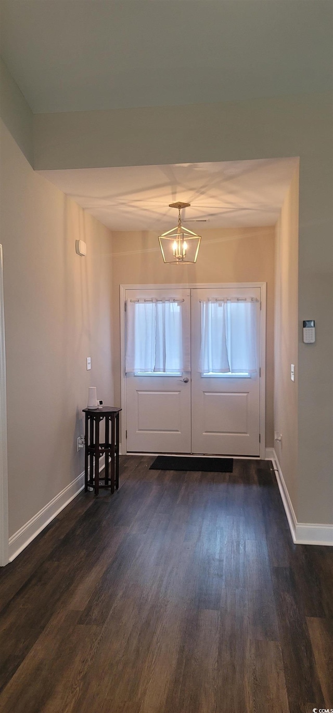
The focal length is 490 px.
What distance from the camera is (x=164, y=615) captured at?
251 centimetres

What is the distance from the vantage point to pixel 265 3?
8.76 ft

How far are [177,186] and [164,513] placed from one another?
8.53 ft

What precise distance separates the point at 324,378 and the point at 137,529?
1.73 m

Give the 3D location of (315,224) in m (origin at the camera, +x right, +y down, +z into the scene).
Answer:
(0.98, -0.87, 3.21)

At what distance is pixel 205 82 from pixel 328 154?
0.92 metres

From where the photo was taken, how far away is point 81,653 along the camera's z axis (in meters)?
2.20

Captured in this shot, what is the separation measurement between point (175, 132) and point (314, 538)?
2.93 meters

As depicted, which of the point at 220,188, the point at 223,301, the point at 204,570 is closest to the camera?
the point at 204,570

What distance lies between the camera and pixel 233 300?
5.47 meters

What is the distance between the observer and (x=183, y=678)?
2.05 meters

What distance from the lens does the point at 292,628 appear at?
7.84 feet

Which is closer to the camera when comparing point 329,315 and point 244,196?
point 329,315

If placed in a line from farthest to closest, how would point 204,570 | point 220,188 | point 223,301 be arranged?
1. point 223,301
2. point 220,188
3. point 204,570

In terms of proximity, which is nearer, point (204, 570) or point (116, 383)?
point (204, 570)

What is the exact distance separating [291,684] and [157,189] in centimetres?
334

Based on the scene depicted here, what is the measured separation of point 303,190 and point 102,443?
329 centimetres

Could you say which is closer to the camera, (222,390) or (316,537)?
(316,537)

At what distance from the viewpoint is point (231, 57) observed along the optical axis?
9.75ft

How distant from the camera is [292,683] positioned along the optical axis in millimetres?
2012

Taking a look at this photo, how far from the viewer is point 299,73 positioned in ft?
9.98

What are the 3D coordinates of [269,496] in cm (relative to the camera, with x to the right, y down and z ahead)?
(91, 123, 430)

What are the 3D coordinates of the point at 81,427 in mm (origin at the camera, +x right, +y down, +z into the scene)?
(-792, 661, 4547)
